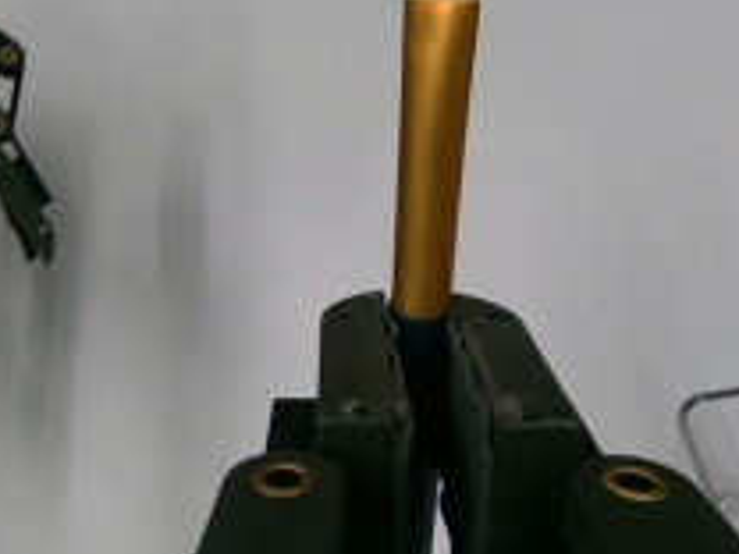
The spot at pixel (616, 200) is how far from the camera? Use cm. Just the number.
34.5

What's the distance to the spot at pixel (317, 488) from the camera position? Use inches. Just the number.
2.7

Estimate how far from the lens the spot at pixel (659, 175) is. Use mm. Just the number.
351

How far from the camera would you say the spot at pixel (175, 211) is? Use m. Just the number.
0.352

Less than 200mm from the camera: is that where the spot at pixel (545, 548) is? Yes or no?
Yes

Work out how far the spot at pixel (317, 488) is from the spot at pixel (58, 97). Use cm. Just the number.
37.7

